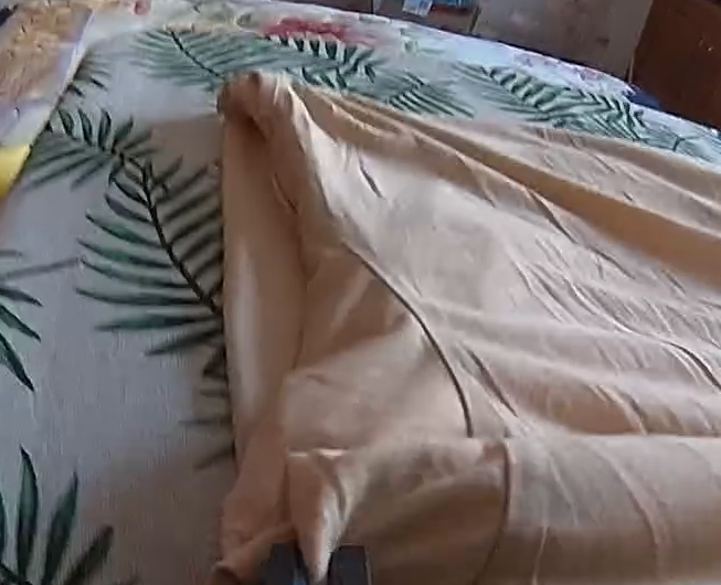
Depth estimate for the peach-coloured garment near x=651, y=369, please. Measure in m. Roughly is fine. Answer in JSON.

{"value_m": 0.21}

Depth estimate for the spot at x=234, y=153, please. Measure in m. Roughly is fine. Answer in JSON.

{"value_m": 0.28}

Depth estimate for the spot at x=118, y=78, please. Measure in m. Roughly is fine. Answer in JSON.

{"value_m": 0.33}

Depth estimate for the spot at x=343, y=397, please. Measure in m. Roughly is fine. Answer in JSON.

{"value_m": 0.16}

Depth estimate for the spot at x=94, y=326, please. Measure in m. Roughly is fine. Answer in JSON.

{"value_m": 0.19}

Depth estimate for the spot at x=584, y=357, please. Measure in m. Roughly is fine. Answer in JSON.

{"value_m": 0.21}

